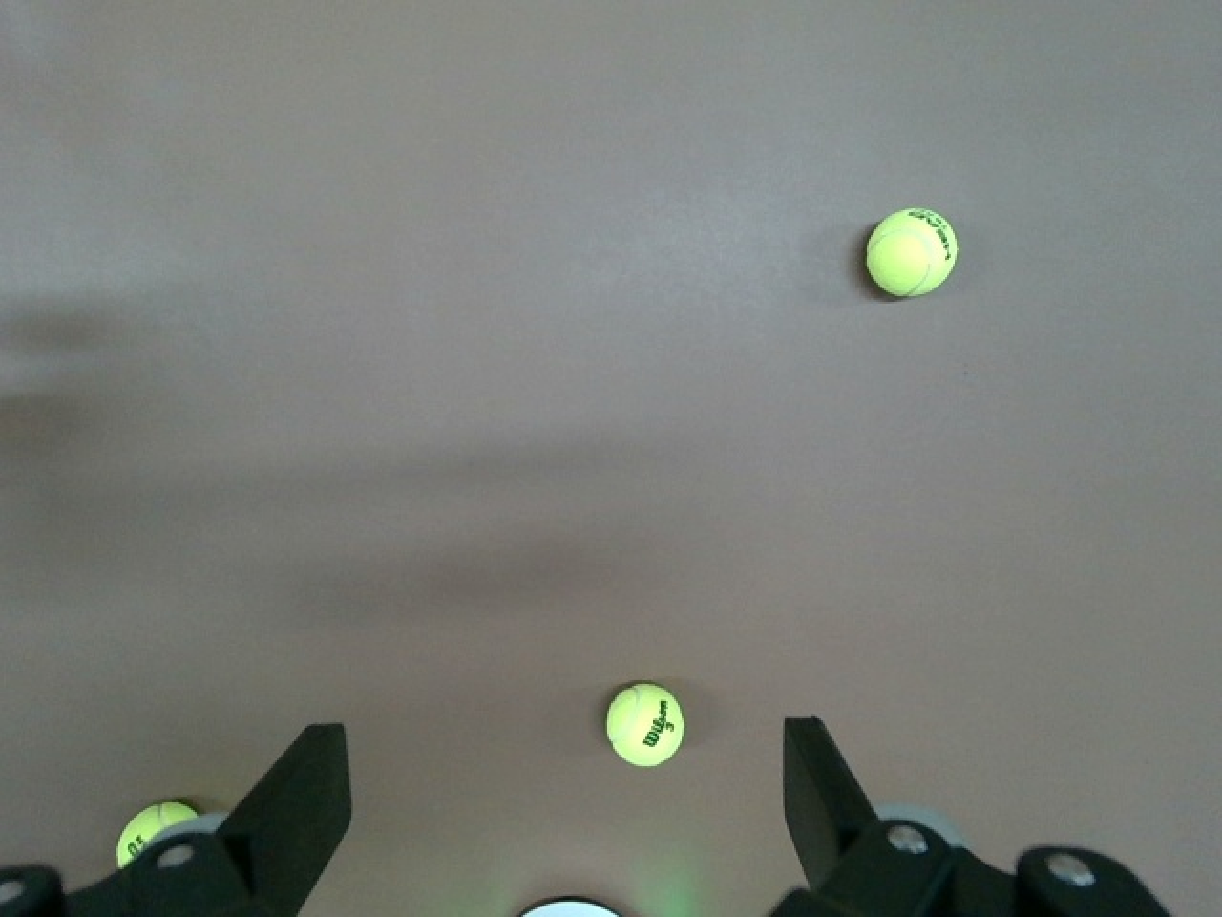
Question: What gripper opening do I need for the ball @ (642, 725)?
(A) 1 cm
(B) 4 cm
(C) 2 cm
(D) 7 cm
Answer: D

